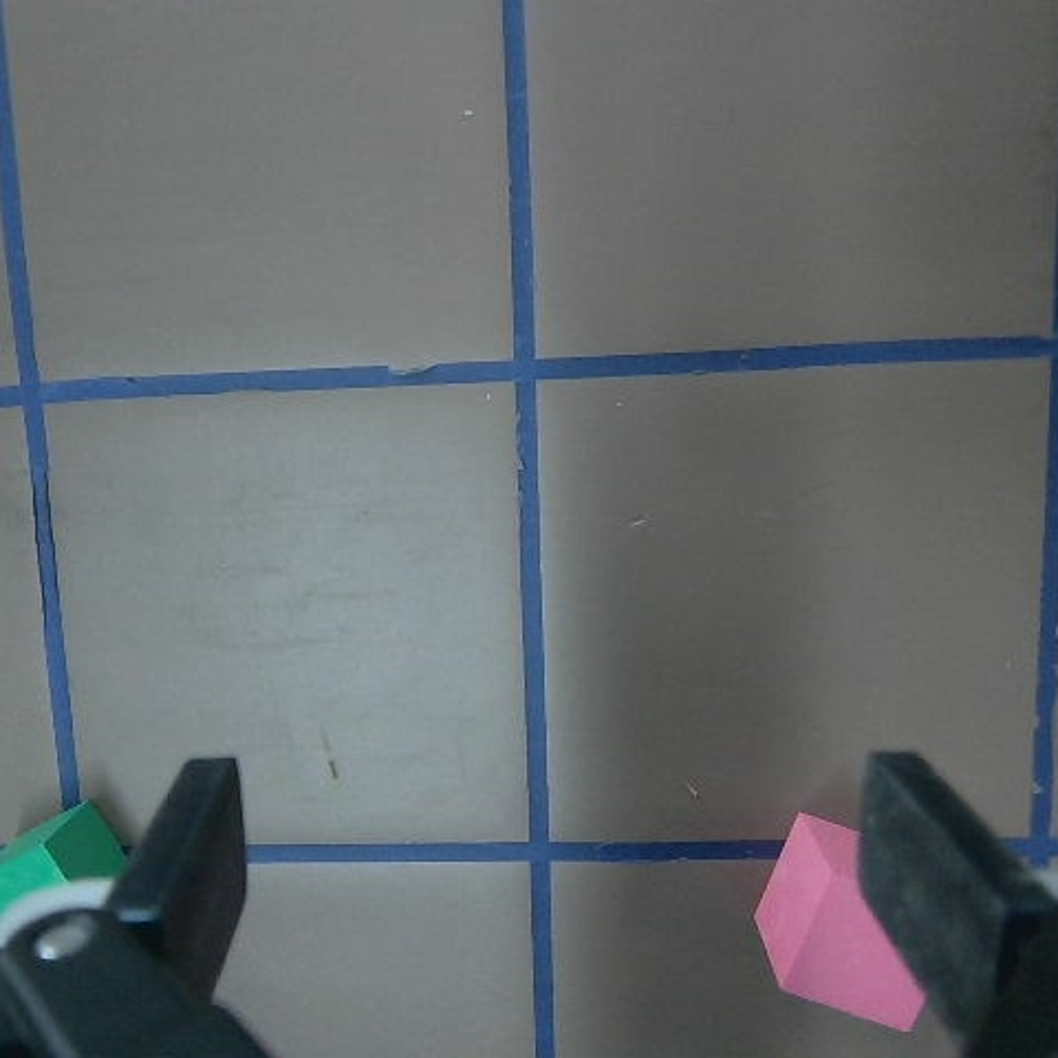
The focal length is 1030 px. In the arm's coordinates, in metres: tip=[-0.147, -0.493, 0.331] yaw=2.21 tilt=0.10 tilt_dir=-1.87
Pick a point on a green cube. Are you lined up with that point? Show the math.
Green cube: pixel (54, 865)
Going straight down, the gripper lands at: (558, 518)
Error right in the image ≈ -0.238 m
Error up in the image ≈ -0.159 m
Image right, in the arm's axes = (cos(yaw), sin(yaw)) = (cos(2.21), sin(2.21)) = (-0.597, 0.803)
Image up, in the arm's axes = (-sin(yaw), cos(yaw)) = (-0.803, -0.597)
Move = error right * image right + error up * image up = -0.238 * (-0.597, 0.803) + (-0.159) * (-0.803, -0.597) = (0.270, -0.096) m
New position = tip + move = (-0.147, -0.493) + (0.270, -0.096) = (0.123, -0.589) m
Length of the move = sqrt(0.270^2 + (-0.096)^2) = 0.287 m
Lined up (within 0.02 m)? 0.287 >= 0.02, so no
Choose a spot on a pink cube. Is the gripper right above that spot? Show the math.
Pink cube: pixel (832, 918)
Going straight down, the gripper lands at: (558, 518)
Error right in the image ≈ 0.117 m
Error up in the image ≈ -0.166 m
Image right, in the arm's axes = (cos(yaw), sin(yaw)) = (cos(2.21), sin(2.21)) = (-0.597, 0.803)
Image up, in the arm's axes = (-sin(yaw), cos(yaw)) = (-0.803, -0.597)
Move = error right * image right + error up * image up = 0.117 * (-0.597, 0.803) + (-0.166) * (-0.803, -0.597) = (0.063, 0.193) m
New position = tip + move = (-0.147, -0.493) + (0.063, 0.193) = (-0.084, -0.300) m
Length of the move = sqrt(0.063^2 + 0.193^2) = 0.203 m
Lined up (within 0.02 m)? 0.203 >= 0.02, so no
